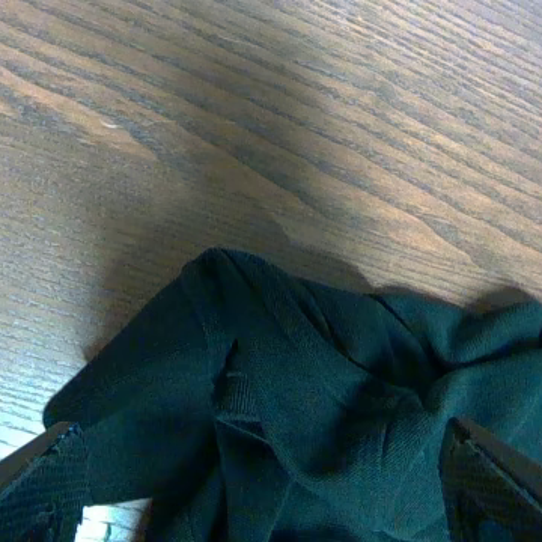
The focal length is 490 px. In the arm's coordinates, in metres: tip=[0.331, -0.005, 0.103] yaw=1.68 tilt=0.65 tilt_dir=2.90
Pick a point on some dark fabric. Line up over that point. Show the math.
Dark fabric: at (265, 401)
Spot straight below the gripper: (187, 396)
Error right in the image: about 0.031 m
Error up in the image: about -0.002 m
Image right, in the arm's axes = (cos(yaw), sin(yaw)) = (cos(1.68), sin(1.68)) = (-0.109, 0.994)
Image up, in the arm's axes = (-sin(yaw), cos(yaw)) = (-0.994, -0.109)
Move = error right * image right + error up * image up = 0.031 * (-0.109, 0.994) + (-0.002) * (-0.994, -0.109) = (-0.001, 0.031) m
Target = tip + move = (0.331, -0.005) + (-0.001, 0.031) = (0.330, 0.026) m
Distance to move = sqrt((-0.001)^2 + 0.031^2) = 0.031 m
Already lined up (within 0.02 m)? 0.031 >= 0.02, so no
